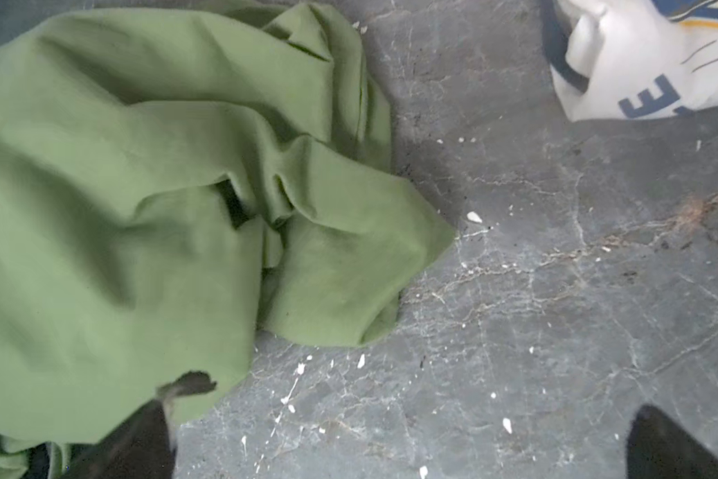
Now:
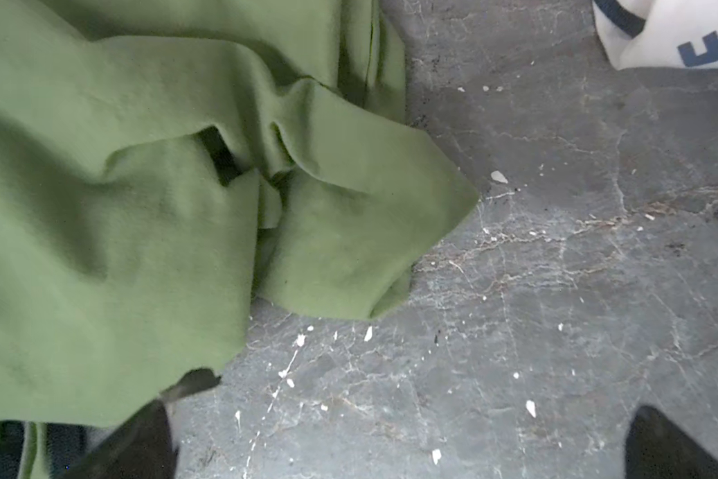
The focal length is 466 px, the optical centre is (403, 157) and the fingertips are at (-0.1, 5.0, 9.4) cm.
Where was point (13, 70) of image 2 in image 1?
[63, 131]
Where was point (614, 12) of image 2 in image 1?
[567, 72]
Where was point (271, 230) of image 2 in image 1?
[274, 269]
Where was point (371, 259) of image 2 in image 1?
[362, 291]
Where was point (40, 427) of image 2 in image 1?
[65, 452]
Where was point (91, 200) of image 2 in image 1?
[123, 241]
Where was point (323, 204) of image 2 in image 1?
[320, 243]
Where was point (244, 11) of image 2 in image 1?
[251, 80]
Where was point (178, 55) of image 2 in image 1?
[198, 117]
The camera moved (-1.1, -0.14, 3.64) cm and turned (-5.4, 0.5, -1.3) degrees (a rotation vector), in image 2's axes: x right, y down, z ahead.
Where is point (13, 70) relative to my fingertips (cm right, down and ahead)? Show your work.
Same point in image 1: (63, 131)
Lens distortion: small
Without the rotation = (63, 131) rotated by (5.4, -0.5, 1.3) degrees = (54, 78)
Disparity in x = 54 - 13 = 41 px
Pixels from centre = 54 - 403 = -349 px
Depth = (focal length * move right - pixels from centre * move ahead) / disparity = (466 * (-1.1) - (-349) * 3.64) / 41 = (-512.6 - (-1270.36)) / 41 = 757.76 / 41 = 18.5 cm
Right of the camera ≈ -15.5 cm
Down from the camera ≈ -3.3 cm
Offset = (right, down, depth) - fingertips = (-15.5, -3.3, 18.5) - (-0.1, 5.0, 9.4) = (-15.4, -8.3, 9.1) cm
Would closing now pinch that exact spot? no
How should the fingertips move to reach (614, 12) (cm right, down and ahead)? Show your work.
Same point in image 1: (567, 72)
Lens distortion: small
Without the rotation = (567, 72) rotated by (5.4, -0.5, 1.3) degrees = (568, 30)
Disparity in x = 568 - 614 = -46 px
Pixels from centre = 568 - 403 = 165 px
Depth = (focal length * move right - pixels from centre * move ahead) / disparity = (466 * (-1.1) - 165 * 3.64) / (-46) = (-512.6 - 600.6) / (-46) = -1113.2 / (-46) = 24.2 cm
Right of the camera ≈ 11.0 cm
Down from the camera ≈ -7.1 cm
Offset = (right, down, depth) - fingertips = (11.0, -7.1, 24.2) - (-0.1, 5.0, 9.4) = (11.1, -12.1, 14.8) cm
Would closing now pinch that exact spot? no
